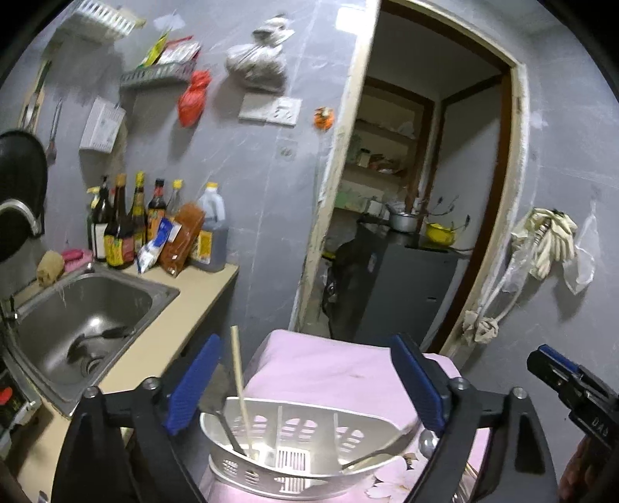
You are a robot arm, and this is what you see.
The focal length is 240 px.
Order the surface at <440, 383> and the surface at <332, 241> by distance to the camera: which is closest? -> The closer one is the surface at <440, 383>.
Which is more close to camera, the surface at <124, 155> or the surface at <378, 334>? -> The surface at <124, 155> is nearer the lens.
Please identify which of the surface at <339, 449> and the surface at <430, 150> is nearest the camera. -> The surface at <339, 449> is the nearer one.
Judging from the image, how far is the surface at <430, 150> from the surface at <341, 285> in metres? -> That's roughly 1.38 m.
